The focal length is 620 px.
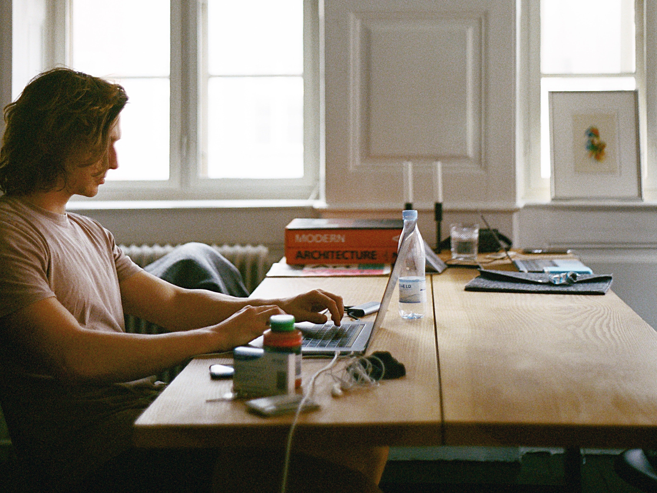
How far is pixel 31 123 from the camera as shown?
1253 millimetres

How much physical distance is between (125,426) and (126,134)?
1983 millimetres

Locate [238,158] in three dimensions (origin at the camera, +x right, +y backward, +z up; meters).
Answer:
(-0.41, -2.88, 0.41)

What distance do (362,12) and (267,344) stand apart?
193 cm

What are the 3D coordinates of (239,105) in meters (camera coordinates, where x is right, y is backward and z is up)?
(-0.41, -2.86, 0.65)

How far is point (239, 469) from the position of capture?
0.98m

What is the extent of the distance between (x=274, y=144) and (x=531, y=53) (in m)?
1.21

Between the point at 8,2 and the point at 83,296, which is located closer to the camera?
the point at 83,296

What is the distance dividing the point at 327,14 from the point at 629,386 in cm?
199

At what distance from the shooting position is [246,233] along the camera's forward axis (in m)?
2.60

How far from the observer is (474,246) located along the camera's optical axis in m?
2.17

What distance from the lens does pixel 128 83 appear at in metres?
2.88

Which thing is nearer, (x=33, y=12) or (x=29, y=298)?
(x=29, y=298)

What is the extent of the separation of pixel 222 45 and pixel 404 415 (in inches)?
95.4

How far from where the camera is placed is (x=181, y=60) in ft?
9.21

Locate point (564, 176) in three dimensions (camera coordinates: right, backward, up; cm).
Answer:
(97, -254, 29)

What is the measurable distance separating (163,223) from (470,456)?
1541mm

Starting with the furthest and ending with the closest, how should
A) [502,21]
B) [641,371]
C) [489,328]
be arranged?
[502,21] → [489,328] → [641,371]

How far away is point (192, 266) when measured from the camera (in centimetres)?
183

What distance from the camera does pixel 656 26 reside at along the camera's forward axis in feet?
8.59

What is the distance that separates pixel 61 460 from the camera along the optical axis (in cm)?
114

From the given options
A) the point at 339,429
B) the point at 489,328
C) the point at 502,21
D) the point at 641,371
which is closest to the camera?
the point at 339,429

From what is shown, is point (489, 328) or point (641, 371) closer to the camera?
point (641, 371)
